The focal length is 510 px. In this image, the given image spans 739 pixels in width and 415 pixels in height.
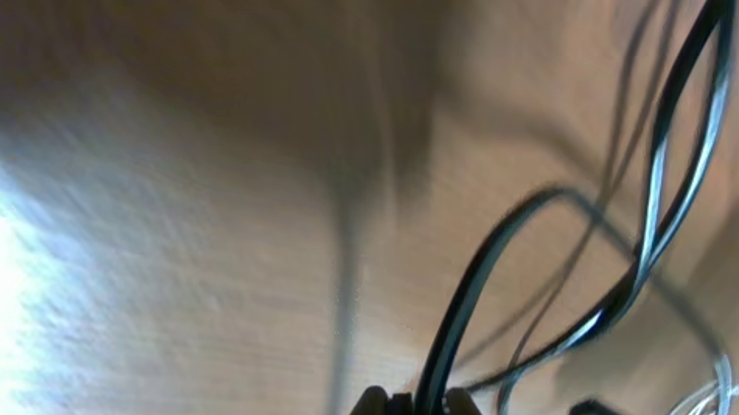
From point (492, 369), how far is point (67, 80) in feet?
0.558

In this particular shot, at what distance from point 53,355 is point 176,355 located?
22mm

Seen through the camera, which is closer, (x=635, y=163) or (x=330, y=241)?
(x=330, y=241)

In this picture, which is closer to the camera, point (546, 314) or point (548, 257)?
point (548, 257)

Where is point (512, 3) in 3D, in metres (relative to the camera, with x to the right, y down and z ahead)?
(0.029, -0.041, 0.103)

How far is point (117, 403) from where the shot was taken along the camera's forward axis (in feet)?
0.363

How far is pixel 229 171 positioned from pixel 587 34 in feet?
0.287

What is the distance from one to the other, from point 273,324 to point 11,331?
0.049 m

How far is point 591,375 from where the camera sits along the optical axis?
262 mm

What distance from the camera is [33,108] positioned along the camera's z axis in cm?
7.4

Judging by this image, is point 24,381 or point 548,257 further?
point 548,257

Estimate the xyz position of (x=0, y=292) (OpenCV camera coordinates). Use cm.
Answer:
(-5.9, 1.4, 8.6)

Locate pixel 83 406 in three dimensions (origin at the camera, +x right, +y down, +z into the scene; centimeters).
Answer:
(-5.9, 4.1, 10.7)

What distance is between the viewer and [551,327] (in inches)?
7.85

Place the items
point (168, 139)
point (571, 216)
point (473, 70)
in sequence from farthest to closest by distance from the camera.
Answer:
point (571, 216)
point (473, 70)
point (168, 139)

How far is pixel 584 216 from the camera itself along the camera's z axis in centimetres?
16.3

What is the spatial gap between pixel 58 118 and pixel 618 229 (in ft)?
0.566

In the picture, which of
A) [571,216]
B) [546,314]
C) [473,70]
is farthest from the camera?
[546,314]

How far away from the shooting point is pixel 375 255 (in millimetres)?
124

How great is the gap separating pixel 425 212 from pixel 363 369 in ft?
0.182

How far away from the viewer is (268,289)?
113mm

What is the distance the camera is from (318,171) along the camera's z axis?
0.103 metres

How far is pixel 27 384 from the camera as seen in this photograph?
0.097 metres
